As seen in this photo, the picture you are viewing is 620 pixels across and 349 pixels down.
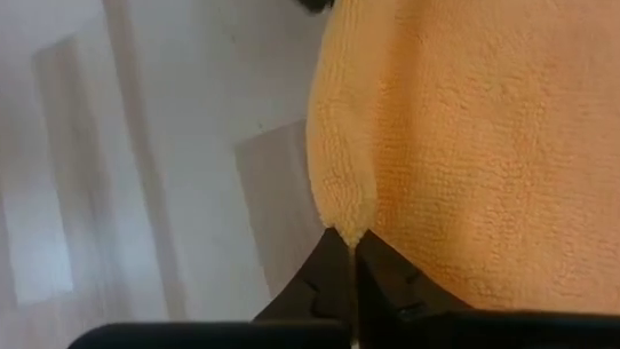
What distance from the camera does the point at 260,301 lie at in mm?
134

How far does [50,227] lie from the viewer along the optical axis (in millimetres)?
162

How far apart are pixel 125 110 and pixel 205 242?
0.07 meters

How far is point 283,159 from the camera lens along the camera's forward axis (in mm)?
136

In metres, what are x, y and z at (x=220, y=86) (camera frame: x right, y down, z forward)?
(-0.035, -0.034, 0.145)

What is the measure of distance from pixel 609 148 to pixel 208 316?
0.14m

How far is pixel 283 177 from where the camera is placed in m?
0.14

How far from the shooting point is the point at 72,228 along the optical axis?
0.16 m

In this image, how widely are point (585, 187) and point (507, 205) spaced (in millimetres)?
22

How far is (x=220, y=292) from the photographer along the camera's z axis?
13.9cm

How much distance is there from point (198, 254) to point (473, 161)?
0.338 ft

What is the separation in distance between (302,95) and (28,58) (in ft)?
0.45

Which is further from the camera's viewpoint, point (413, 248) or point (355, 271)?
point (413, 248)

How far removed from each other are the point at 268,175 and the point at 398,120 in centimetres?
5.0

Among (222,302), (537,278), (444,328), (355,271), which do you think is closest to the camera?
(444,328)

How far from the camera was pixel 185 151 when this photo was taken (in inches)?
5.78

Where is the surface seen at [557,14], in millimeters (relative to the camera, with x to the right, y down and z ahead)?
(77, -50, 116)

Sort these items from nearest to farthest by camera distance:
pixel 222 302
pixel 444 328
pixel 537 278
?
pixel 444 328
pixel 537 278
pixel 222 302

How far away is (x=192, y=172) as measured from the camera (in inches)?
5.72

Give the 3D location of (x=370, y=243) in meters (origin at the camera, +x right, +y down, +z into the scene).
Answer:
(0.015, 0.017, 0.092)

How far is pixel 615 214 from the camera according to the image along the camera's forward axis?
10.8 cm

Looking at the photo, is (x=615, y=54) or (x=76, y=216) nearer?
(x=615, y=54)

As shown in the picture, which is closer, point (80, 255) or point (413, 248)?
point (413, 248)
